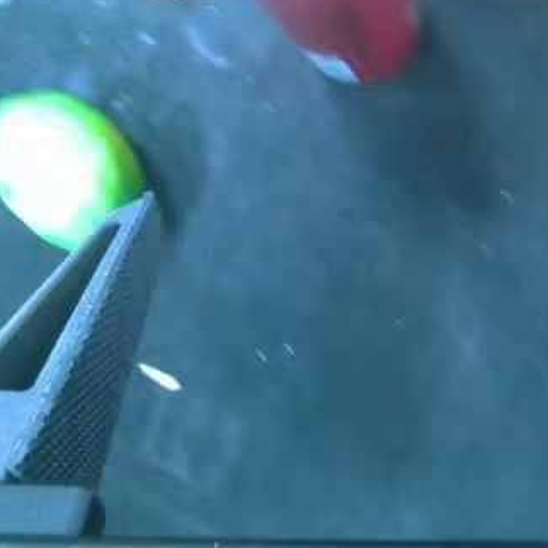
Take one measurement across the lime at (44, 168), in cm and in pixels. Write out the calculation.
Actual span ≈ 6.0 cm
Opposite edges: (4, 201), (107, 117)
Span in the image = sqrt((107 - 4)^2 + (201 - 117)^2) = 133 px
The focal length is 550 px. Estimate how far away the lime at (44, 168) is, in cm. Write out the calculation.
Depth = focal length * actual span / span in the image = 550 * 6.0 / 133 = 24.8 cm
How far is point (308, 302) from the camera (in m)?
0.273
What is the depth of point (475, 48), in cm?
24.9
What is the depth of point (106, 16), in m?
0.297
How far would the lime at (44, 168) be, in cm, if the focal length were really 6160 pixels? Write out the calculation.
Depth = focal length * actual span / span in the image = 6160 * 6.0 / 133 = 277.9 cm
